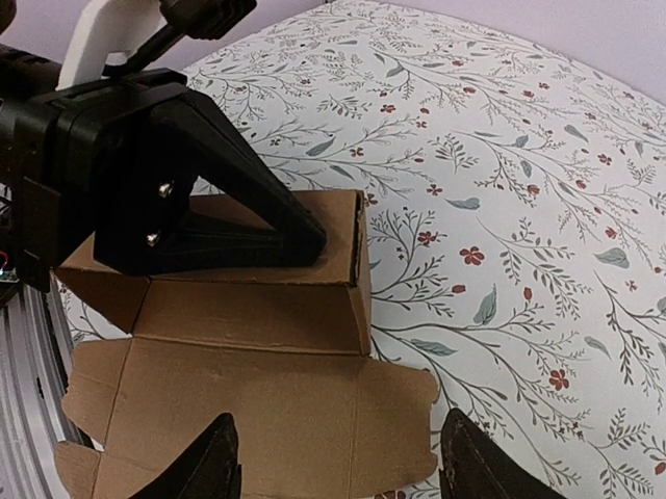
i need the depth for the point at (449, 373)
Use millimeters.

194 mm

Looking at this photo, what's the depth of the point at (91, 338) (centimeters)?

23.9 cm

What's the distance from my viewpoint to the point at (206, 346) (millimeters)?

220 mm

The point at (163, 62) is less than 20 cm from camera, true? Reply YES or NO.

NO

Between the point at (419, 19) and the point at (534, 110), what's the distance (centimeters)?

32.4 cm

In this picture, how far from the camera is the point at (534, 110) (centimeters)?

33.1 cm

